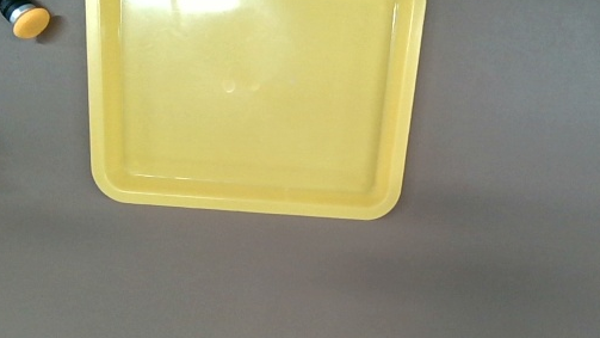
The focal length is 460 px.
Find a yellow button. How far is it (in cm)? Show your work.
Pixel: (30, 24)
Endpoints: (19, 36), (45, 10)
Span in the image = √((45 − 19)² + (36 − 10)²) = 37 px
Physical span ≈ 3.7 cm
Distance from the camera = focal length × physical span ÷ span in the image = 460 × 3.7 ÷ 37 = 46.0 cm
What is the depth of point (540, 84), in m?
0.507
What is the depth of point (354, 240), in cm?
54.5
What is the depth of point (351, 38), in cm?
48.9
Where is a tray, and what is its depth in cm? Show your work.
Pixel: (253, 69)
Endpoints: (89, 64), (413, 95)
Span in the image = √((413 − 89)² + (95 − 64)²) = 325 px
Physical span ≈ 33.2 cm
Distance from the camera = focal length × physical span ÷ span in the image = 460 × 33.2 ÷ 325 = 47.0 cm
